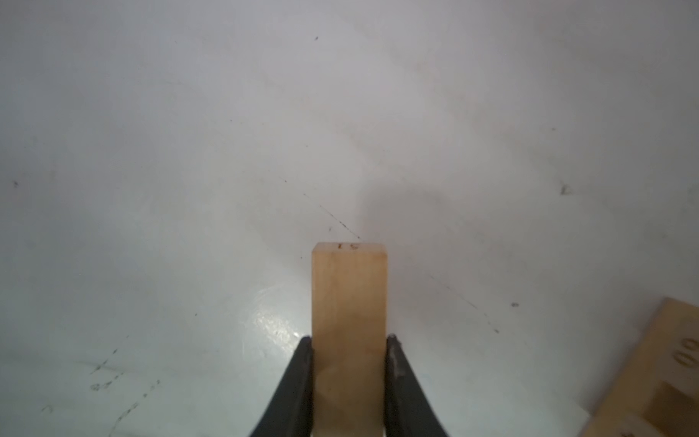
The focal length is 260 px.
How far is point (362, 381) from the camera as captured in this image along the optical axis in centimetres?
8.4

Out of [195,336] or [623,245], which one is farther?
[195,336]

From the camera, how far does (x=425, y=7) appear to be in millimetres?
112

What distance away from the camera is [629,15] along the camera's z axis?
0.104 metres

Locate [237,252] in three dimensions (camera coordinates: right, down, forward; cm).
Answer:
(-5.7, 1.6, 13.0)

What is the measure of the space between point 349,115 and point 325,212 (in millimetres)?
44

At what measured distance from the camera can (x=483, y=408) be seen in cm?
12.6

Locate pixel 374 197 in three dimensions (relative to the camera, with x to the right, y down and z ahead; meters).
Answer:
(0.012, -0.010, 0.122)

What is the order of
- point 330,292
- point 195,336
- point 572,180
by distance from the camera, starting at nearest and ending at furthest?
point 330,292, point 572,180, point 195,336

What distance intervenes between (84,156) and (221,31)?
9.8cm

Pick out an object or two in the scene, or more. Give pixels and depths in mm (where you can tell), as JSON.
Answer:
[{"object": "notched block", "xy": [663, 373]}, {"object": "plain wood block", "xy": [348, 298], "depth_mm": 84}]

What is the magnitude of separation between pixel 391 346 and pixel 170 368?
126 mm

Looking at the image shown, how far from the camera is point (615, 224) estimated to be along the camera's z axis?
0.368 feet

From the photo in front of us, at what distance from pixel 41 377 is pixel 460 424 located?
0.229 metres

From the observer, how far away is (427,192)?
0.119 m

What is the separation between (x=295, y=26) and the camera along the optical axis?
4.65 inches

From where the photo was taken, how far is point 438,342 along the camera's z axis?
0.125 meters

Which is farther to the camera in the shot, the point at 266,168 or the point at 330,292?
the point at 266,168
